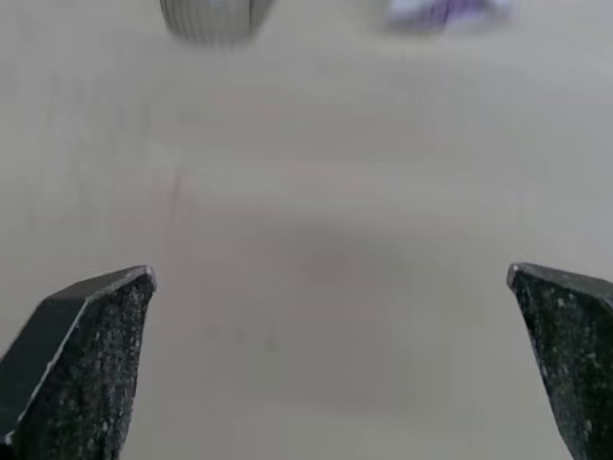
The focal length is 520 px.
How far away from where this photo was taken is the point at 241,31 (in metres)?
0.232

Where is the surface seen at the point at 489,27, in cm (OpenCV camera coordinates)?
(7.4, -8.2, 21.7)

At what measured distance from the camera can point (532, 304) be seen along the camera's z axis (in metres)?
0.096

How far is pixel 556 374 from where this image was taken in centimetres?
8.7

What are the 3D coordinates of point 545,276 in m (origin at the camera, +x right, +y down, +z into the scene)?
(0.042, 0.008, 0.093)

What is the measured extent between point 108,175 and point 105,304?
133mm

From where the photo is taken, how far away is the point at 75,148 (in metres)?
0.205

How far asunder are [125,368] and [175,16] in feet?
0.649

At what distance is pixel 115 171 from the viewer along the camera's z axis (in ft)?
0.652

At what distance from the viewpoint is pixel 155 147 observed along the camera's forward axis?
20.4 centimetres

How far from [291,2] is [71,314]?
0.206 m

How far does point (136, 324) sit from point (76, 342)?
0.082ft

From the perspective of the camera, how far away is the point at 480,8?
0.210 metres

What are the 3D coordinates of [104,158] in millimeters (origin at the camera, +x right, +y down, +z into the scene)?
(-80, -28, 202)

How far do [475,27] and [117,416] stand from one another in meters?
0.203

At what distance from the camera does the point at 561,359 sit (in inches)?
3.38

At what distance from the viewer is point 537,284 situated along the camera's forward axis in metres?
0.094
